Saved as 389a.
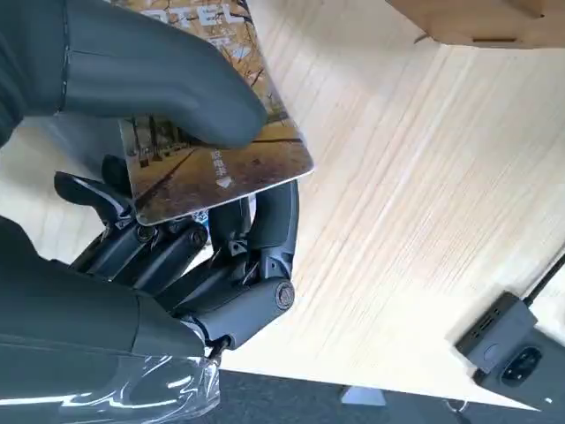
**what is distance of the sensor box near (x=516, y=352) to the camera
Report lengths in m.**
0.371 m

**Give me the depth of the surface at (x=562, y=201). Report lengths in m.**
0.334 m

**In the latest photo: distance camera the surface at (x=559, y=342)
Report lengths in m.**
0.421 m

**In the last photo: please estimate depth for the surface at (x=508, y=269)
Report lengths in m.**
0.343 m

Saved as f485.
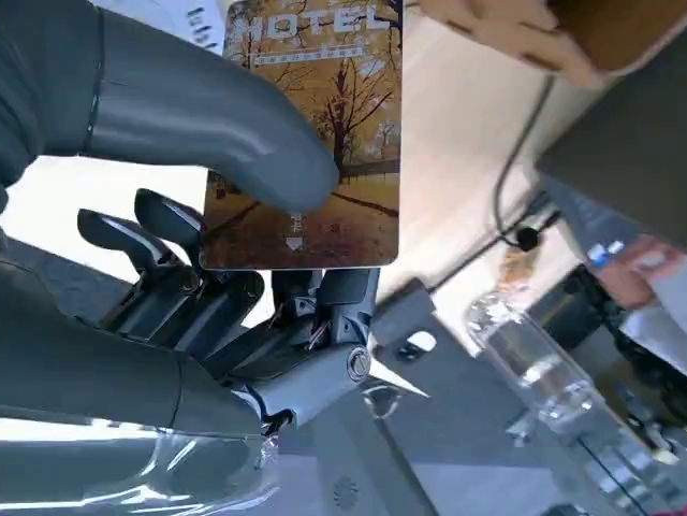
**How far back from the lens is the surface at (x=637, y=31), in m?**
0.194 m

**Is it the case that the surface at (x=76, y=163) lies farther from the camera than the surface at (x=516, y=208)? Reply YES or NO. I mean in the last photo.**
NO

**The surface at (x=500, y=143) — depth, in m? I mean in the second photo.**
0.395 m

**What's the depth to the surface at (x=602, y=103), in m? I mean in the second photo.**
0.395 m

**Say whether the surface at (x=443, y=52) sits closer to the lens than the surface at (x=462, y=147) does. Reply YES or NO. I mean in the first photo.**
YES

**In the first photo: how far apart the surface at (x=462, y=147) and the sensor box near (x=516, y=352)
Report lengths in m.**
0.229 m

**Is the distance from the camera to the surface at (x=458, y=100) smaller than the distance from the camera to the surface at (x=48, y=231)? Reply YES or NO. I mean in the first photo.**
NO

